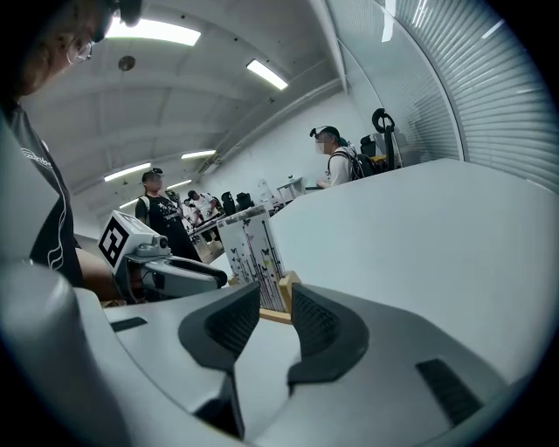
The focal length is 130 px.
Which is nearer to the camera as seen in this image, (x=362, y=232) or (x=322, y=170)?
(x=362, y=232)

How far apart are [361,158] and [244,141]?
4646mm

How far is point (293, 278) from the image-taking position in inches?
5.68

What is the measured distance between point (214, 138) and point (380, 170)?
5.49 m

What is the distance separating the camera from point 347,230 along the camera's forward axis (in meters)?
0.30

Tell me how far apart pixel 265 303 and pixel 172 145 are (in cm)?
546.0

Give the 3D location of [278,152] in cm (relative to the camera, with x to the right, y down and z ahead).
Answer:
(3.3, -241.5, 433.4)

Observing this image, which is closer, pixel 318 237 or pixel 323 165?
pixel 318 237

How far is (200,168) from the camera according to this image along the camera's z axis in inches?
206.14

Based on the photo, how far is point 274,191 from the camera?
5042mm

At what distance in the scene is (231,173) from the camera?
5.61m

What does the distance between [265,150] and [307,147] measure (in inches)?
62.33

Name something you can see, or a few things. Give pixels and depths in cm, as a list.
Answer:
- stand (286, 287): 13.1 cm

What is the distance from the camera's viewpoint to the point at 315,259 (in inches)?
9.99

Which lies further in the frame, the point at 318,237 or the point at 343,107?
the point at 343,107

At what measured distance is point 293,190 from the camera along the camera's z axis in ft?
14.04

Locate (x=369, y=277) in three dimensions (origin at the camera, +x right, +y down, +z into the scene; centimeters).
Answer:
(13.0, 8.0, 15.7)

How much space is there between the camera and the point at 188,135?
11.302ft
